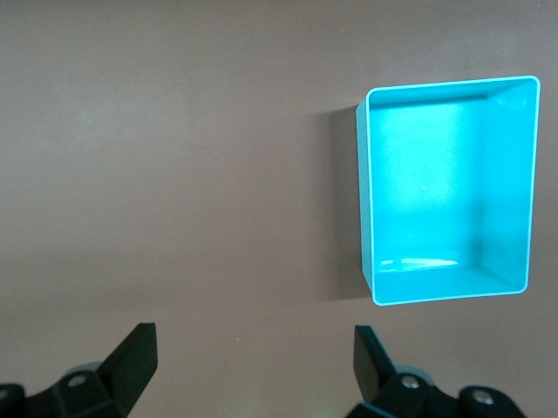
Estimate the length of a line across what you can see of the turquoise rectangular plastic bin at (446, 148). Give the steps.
Physical size ≈ 32.5 cm
Edges: (447, 82), (456, 296)
Apparent size = √((456 - 447)² + (296 - 82)²) = 214 px
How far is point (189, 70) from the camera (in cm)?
54.8
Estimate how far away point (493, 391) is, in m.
0.097
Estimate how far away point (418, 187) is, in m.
0.589
